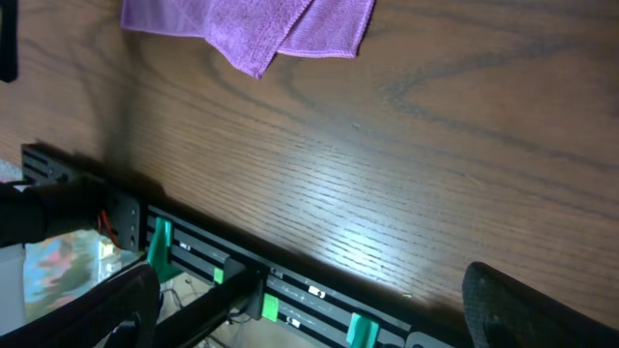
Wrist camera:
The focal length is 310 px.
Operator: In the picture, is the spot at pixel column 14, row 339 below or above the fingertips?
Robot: below
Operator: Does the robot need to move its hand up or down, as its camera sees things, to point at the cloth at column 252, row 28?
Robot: up
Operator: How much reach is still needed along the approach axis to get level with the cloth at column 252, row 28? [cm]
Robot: 24
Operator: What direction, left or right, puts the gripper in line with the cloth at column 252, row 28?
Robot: left
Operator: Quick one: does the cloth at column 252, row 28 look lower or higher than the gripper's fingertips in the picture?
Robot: higher
